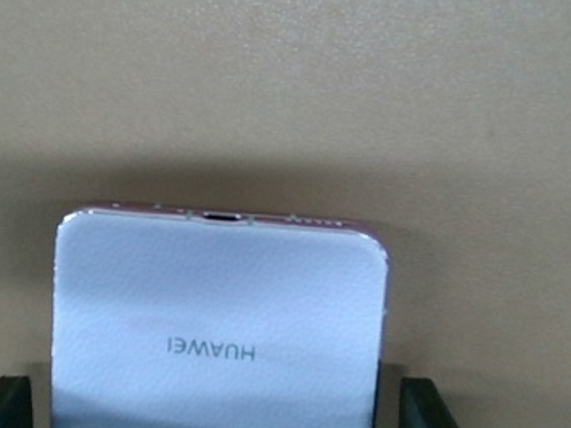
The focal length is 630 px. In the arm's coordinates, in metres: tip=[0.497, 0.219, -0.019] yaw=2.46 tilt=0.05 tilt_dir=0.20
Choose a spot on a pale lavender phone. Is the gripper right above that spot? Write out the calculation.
Pale lavender phone: at (221, 375)
Spot straight below the gripper: (216, 392)
Gap right in the picture ≈ 0.004 m
Gap up in the picture ≈ 0.016 m
Picture right, in the arm's axes = (cos(yaw), sin(yaw)) = (cos(2.46), sin(2.46)) = (-0.777, 0.630)
Picture up, in the arm's axes = (-sin(yaw), cos(yaw)) = (-0.630, -0.777)
Move = gap right × picture right + gap up × picture up = 0.004 × (-0.777, 0.630) + 0.016 × (-0.630, -0.777) = (-0.013, -0.010) m
New position = tip + move = (0.497, 0.219) + (-0.013, -0.010) = (0.484, 0.209) m
Distance to move = √((-0.013)² + (-0.010)²) = 0.016 m
Lined up (within 0.02 m)? 0.016 < 0.02, so yes
